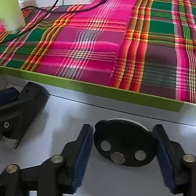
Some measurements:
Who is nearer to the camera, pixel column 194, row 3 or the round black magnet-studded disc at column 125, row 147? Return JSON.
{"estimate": "round black magnet-studded disc at column 125, row 147"}
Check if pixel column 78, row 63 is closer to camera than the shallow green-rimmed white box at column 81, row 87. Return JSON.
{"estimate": false}
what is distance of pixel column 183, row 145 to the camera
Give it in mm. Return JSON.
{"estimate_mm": 113}
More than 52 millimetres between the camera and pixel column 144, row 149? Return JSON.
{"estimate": true}
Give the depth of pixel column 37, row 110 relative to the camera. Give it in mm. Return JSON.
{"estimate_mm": 150}
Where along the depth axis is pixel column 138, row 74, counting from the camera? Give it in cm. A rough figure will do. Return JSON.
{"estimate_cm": 16}
